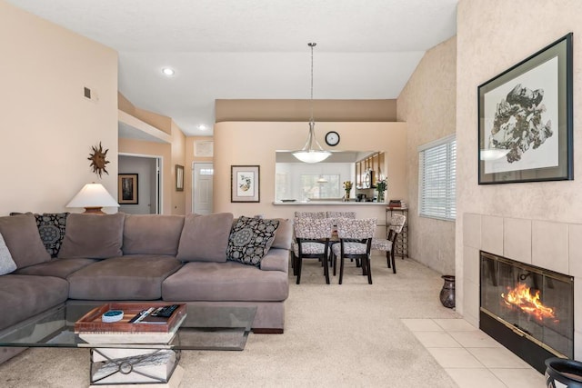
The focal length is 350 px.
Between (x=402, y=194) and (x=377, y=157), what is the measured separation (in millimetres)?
931

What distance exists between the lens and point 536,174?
2.24 m

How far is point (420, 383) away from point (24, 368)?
242 cm

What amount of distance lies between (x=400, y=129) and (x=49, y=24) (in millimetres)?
5450

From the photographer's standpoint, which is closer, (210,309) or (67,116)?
(210,309)

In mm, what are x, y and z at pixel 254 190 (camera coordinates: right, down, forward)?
(-691, -68, 6480)

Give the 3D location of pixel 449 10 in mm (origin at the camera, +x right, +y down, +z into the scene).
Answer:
(1706, -1975, 3715)

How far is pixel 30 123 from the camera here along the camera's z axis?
3.66 metres

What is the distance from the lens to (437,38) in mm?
4523

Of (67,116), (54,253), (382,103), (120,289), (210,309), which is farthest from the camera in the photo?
(382,103)

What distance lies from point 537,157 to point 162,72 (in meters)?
5.49

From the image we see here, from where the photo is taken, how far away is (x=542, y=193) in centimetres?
221

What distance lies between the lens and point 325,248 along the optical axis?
4.30 metres

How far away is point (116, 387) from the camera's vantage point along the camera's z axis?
1878mm

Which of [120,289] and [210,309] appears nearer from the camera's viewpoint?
[210,309]

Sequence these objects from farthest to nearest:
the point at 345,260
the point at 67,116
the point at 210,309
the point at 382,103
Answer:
the point at 382,103, the point at 345,260, the point at 67,116, the point at 210,309

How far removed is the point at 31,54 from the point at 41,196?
59.8 inches

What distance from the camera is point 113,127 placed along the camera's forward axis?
5062 millimetres

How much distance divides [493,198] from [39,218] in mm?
4042

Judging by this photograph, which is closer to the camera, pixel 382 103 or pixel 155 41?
pixel 155 41

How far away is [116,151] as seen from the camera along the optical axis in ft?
17.0

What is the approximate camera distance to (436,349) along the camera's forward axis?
97.7 inches

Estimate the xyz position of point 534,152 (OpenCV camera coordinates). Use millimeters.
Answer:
(1590, -273, 2258)
